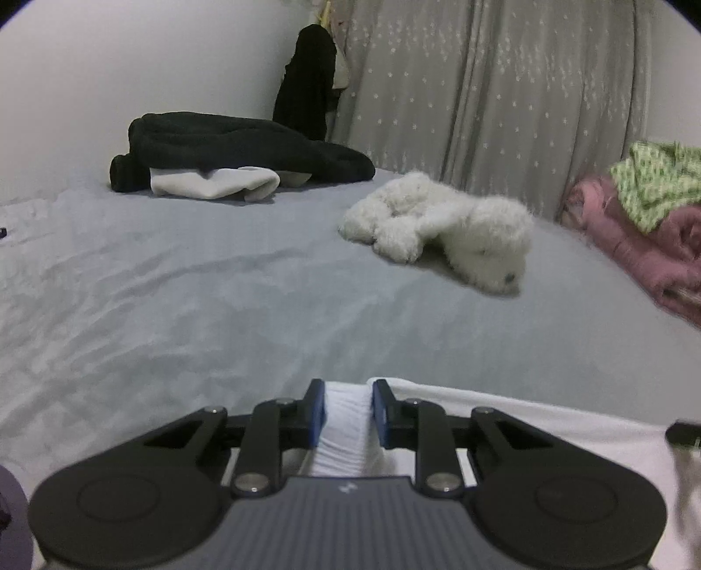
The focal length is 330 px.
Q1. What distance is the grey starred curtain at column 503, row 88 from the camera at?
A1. ~159.1 centimeters

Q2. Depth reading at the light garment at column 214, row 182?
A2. ~53.0 centimeters

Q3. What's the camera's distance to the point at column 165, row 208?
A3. ~45.5 centimeters

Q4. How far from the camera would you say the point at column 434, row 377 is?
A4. ~22.4 centimeters

